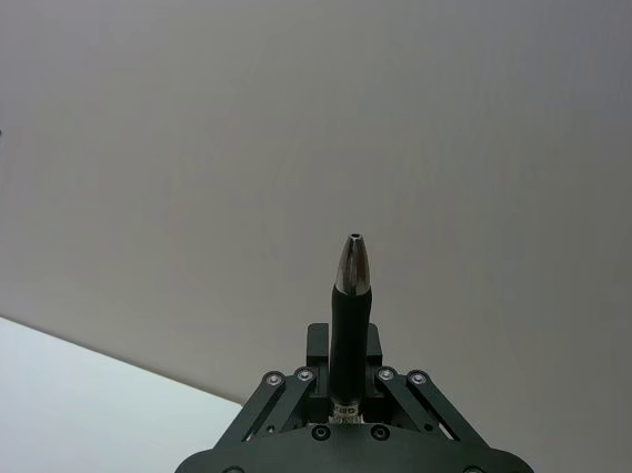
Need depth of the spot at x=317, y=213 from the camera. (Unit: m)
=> 0.338
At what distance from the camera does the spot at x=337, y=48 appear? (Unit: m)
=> 0.298
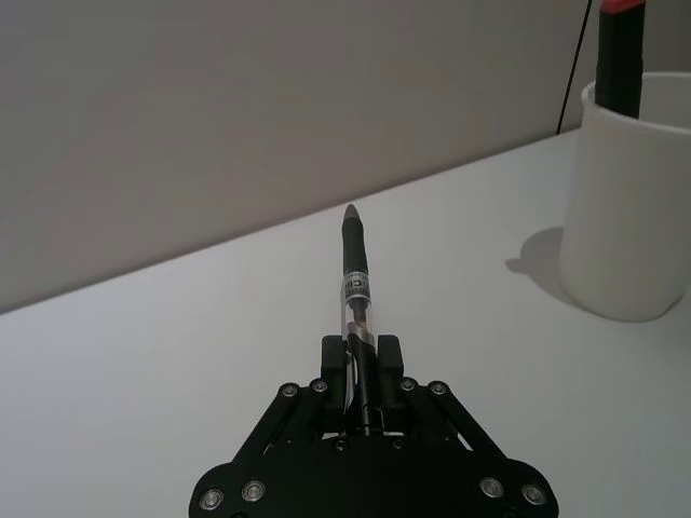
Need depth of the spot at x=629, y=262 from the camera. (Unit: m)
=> 0.214
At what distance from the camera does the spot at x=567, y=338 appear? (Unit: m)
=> 0.231
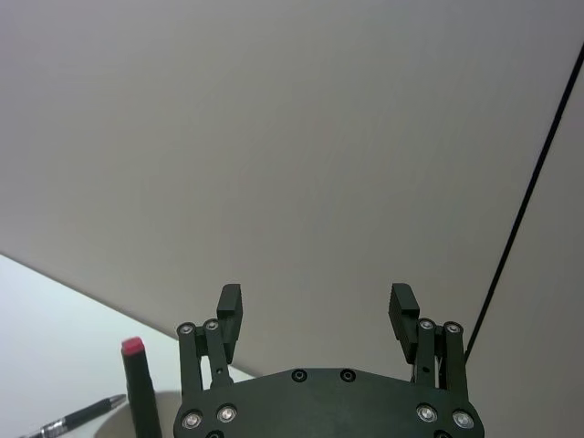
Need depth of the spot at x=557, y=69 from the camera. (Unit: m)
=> 0.234
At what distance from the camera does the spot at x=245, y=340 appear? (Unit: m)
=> 0.420
